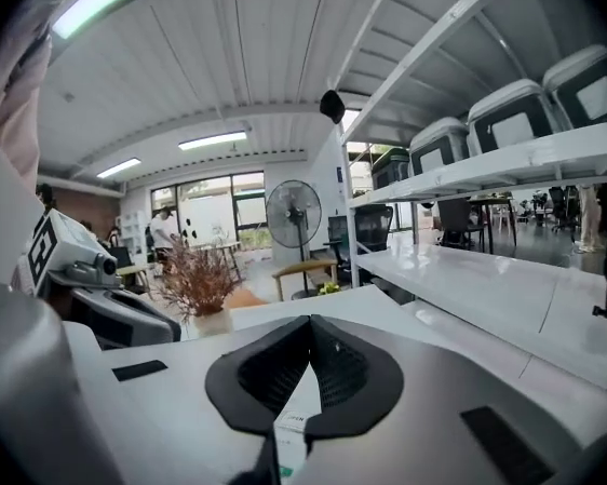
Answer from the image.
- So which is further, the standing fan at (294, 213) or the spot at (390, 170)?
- the standing fan at (294, 213)
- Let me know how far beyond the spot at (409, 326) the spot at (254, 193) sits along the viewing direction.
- around 4.0 m
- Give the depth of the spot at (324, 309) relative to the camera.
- around 0.5 m
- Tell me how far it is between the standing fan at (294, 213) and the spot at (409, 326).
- around 1.8 m
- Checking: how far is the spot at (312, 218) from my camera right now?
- around 2.0 m
